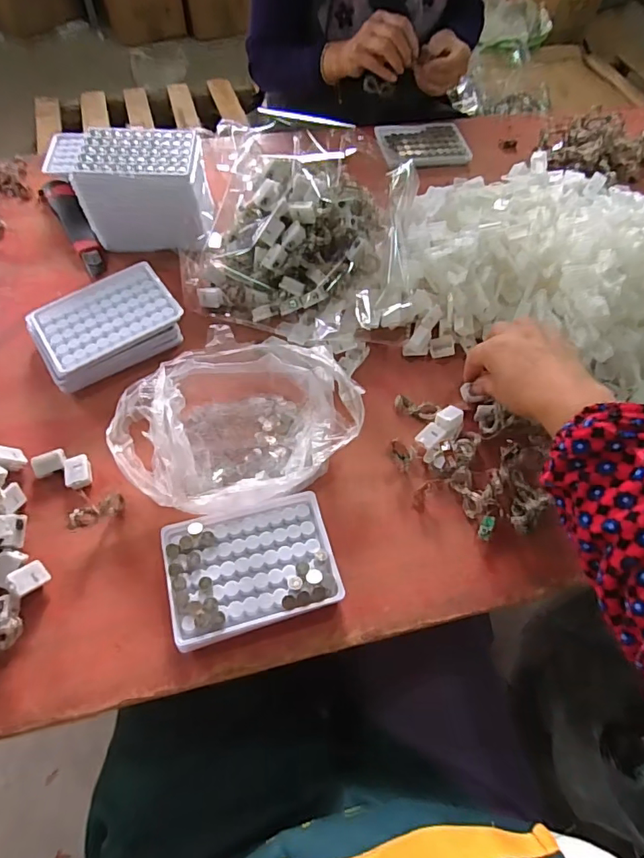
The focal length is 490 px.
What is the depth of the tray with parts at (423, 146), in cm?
74.1
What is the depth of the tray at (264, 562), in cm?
39.9
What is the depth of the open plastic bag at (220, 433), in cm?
44.5
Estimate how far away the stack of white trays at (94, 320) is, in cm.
51.1
